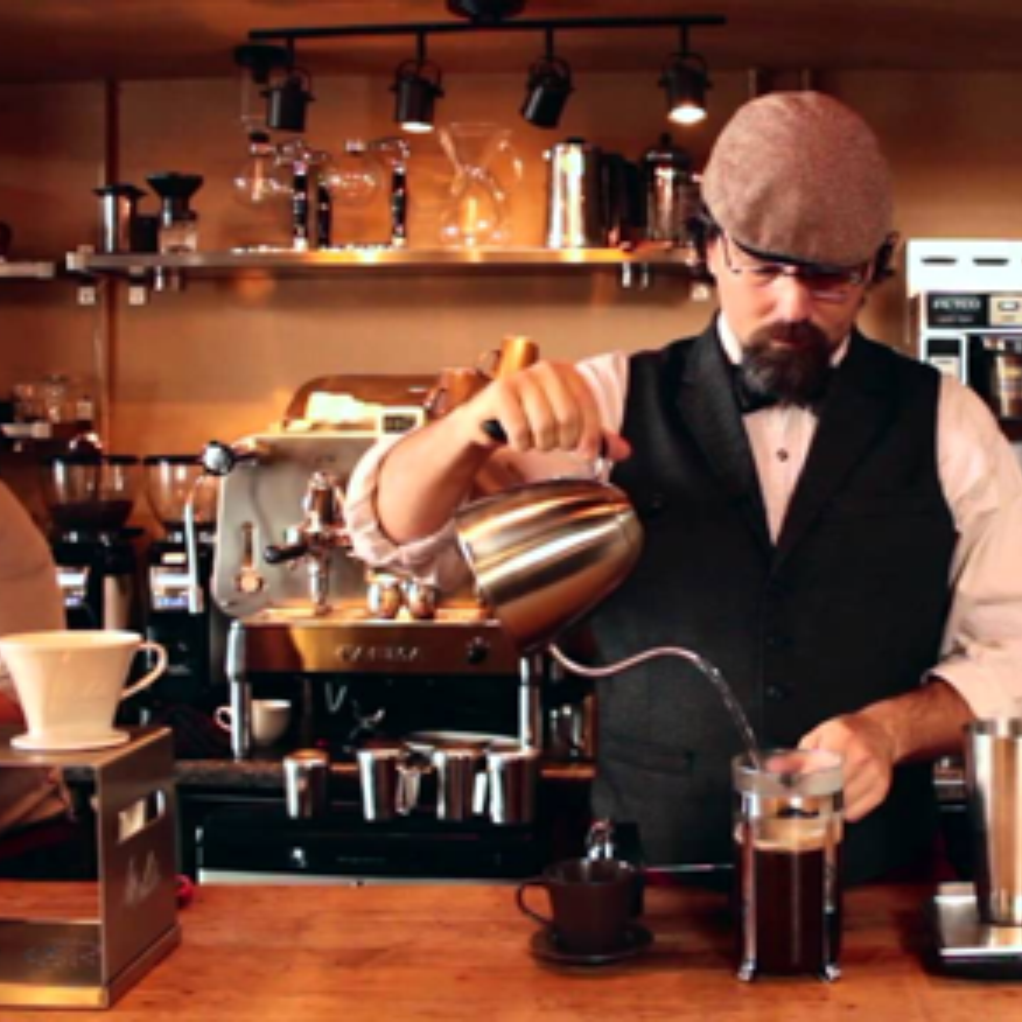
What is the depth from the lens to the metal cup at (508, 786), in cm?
310.4
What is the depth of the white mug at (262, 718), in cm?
358.2
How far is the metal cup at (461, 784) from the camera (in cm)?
307.2
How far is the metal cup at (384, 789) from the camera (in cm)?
297.1
